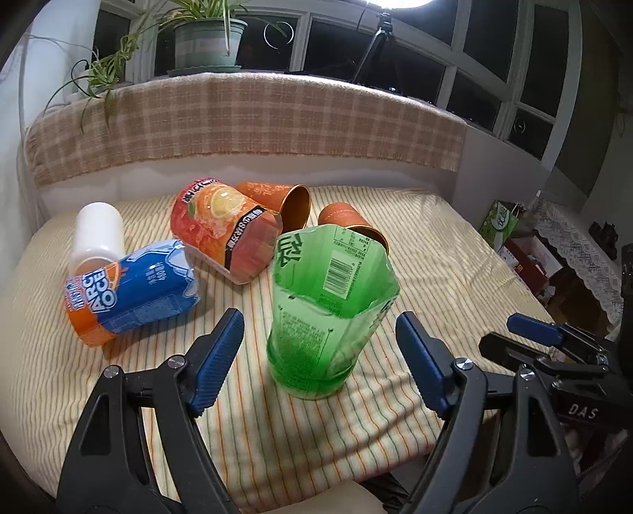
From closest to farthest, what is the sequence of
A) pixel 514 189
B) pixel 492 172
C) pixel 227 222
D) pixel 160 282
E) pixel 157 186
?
pixel 160 282 → pixel 227 222 → pixel 157 186 → pixel 492 172 → pixel 514 189

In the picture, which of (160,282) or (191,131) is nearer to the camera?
(160,282)

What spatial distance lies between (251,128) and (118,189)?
0.262 metres

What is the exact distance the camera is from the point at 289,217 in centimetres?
31.6

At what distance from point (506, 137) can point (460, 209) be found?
148.2 centimetres

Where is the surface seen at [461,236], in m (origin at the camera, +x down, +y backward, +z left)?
(-0.025, -0.381, -0.258)

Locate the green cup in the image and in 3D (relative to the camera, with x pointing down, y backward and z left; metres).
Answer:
(325, 316), at (0.026, -0.092, -0.003)

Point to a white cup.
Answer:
(97, 233)

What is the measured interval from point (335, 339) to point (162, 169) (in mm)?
390

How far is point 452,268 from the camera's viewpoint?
30.5 cm

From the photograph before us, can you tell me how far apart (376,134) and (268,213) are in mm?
300

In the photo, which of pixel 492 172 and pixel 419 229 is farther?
pixel 492 172

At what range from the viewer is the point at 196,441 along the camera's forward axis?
4.2 cm

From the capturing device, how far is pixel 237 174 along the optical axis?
38.2 cm

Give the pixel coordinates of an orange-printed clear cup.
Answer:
(226, 233)

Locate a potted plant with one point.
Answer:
(206, 40)

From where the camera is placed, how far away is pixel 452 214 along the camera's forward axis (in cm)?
43.9

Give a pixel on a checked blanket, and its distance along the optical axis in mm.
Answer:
[245, 119], 322 mm

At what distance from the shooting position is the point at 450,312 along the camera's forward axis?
25.0cm

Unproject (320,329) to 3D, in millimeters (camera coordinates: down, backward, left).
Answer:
(33, -98, -1)

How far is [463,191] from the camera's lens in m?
0.576

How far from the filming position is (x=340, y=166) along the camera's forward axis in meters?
0.429
